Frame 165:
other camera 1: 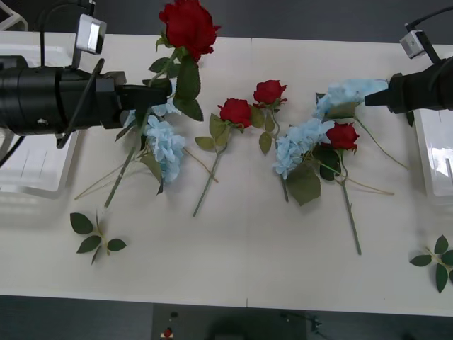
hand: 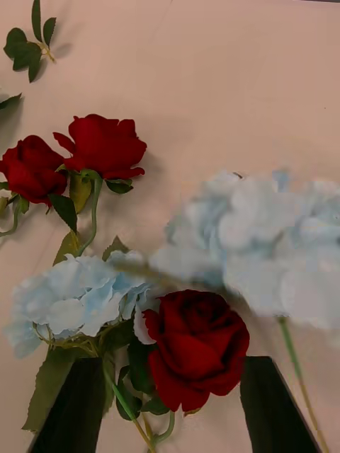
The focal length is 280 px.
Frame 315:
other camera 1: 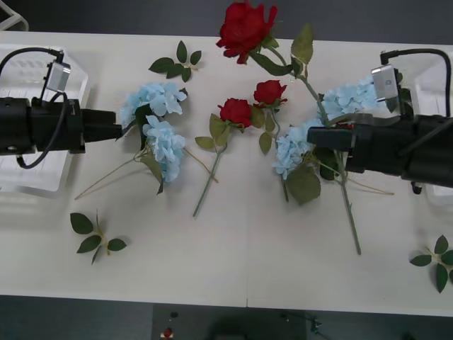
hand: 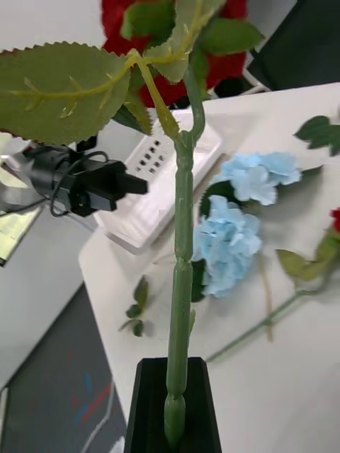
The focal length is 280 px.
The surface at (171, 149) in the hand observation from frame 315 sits 34.5 inches from the camera.
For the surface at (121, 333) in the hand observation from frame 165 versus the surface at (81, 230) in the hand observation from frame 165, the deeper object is the surface at (81, 230) in the hand observation from frame 165.
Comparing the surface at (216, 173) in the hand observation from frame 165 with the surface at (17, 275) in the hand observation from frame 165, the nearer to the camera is the surface at (216, 173) in the hand observation from frame 165.
